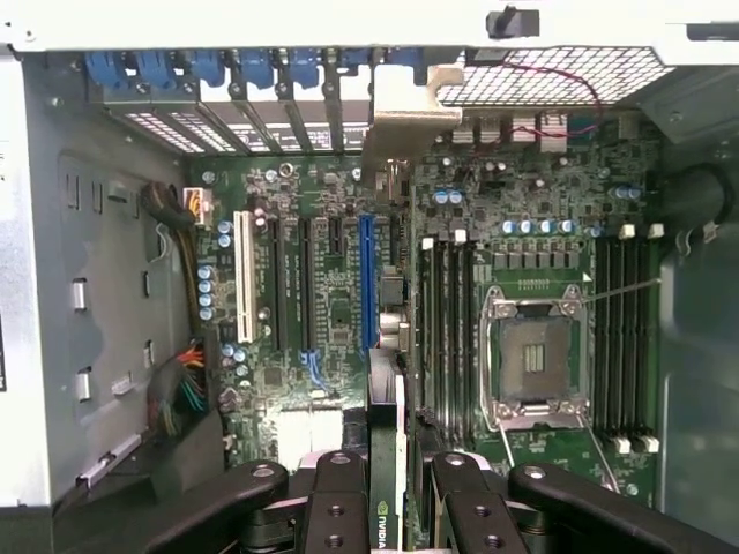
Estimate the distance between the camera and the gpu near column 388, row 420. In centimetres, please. 12.6cm
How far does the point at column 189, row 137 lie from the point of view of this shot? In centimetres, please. 25.6cm
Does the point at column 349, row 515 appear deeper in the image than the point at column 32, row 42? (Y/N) N
